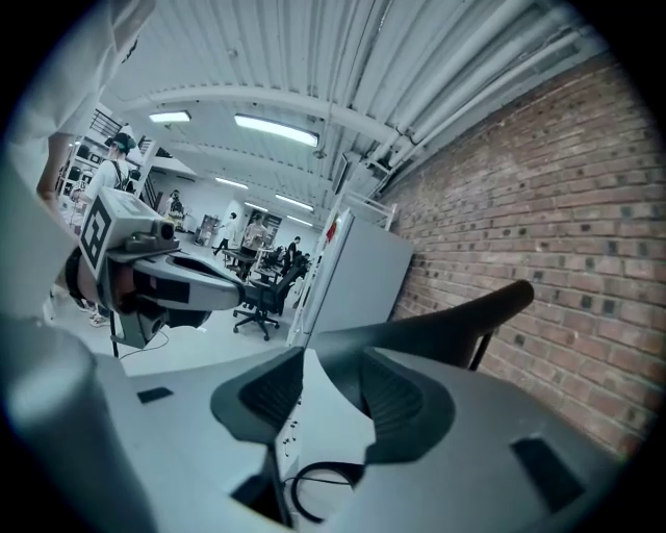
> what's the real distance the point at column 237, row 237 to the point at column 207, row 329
about 357 centimetres
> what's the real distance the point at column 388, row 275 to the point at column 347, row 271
about 30 centimetres
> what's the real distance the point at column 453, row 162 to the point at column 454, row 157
about 6 centimetres
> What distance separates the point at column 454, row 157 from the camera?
about 91 centimetres
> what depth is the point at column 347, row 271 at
about 98 centimetres
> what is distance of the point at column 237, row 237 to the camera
about 428 centimetres
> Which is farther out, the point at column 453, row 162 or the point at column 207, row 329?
the point at column 207, row 329
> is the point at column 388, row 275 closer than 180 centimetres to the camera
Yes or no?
yes
